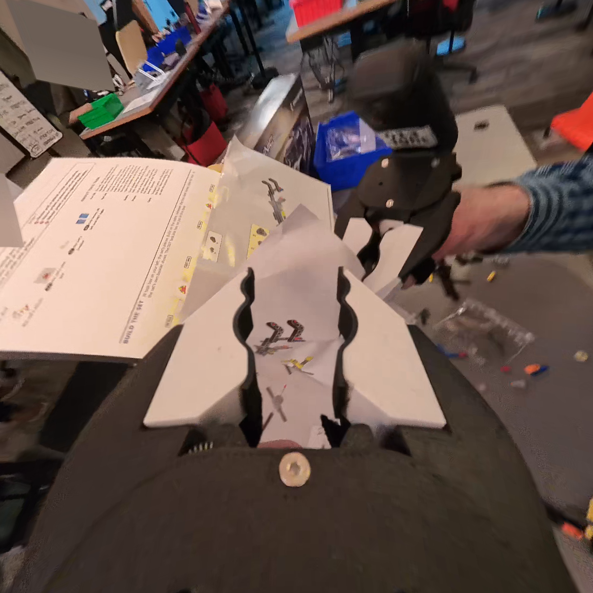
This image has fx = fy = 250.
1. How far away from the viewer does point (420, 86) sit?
Approximately 133 mm.
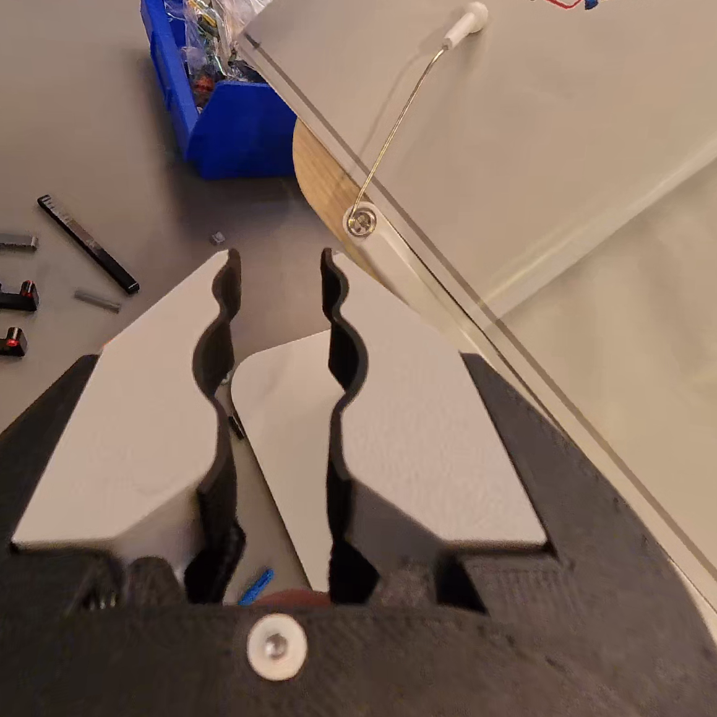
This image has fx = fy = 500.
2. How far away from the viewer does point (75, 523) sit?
Approximately 62 mm.
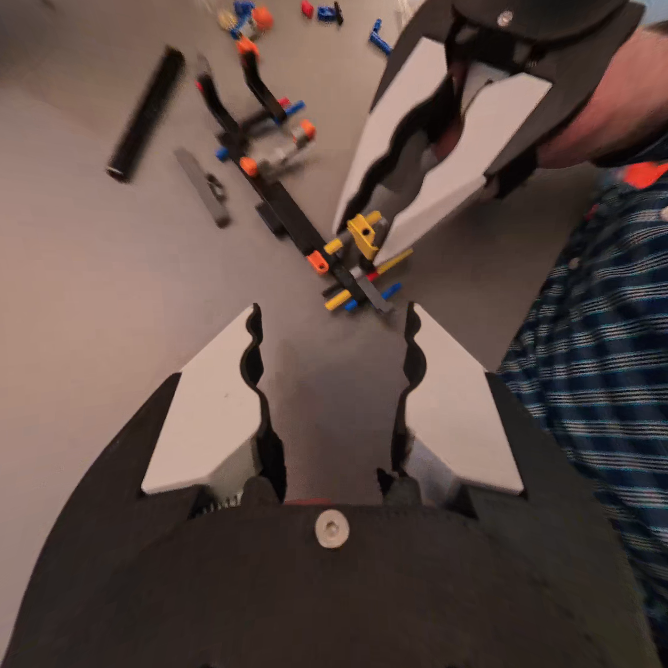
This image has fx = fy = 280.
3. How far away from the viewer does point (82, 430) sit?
Approximately 153 mm.
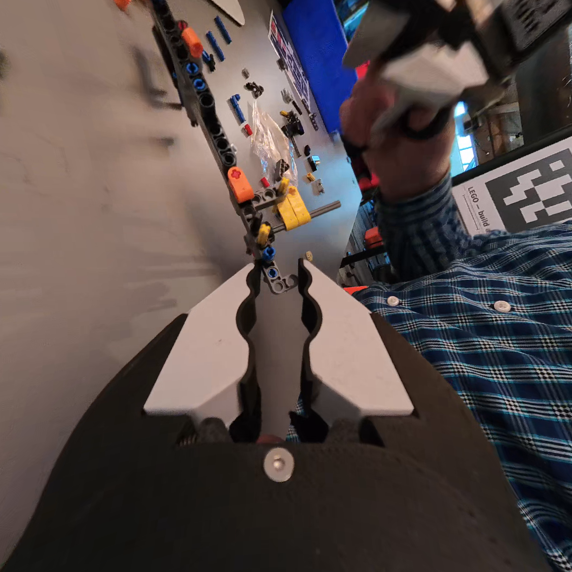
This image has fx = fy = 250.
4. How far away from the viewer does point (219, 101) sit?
Approximately 236 mm.
